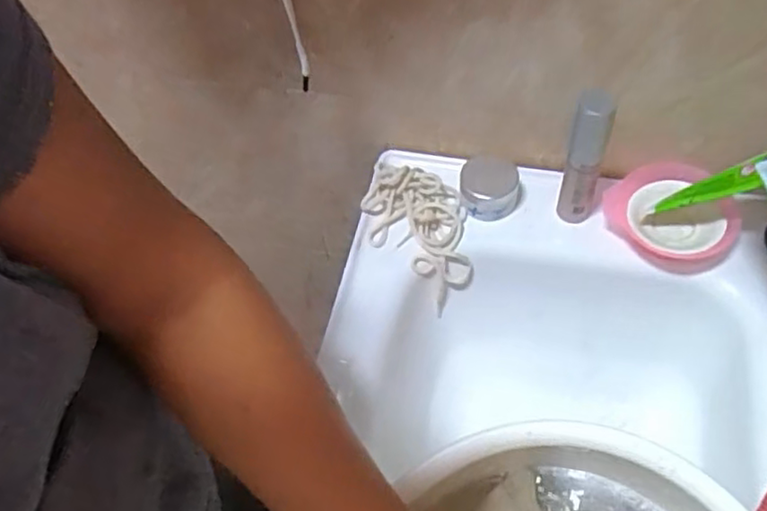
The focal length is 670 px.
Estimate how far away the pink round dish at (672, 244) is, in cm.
64.8
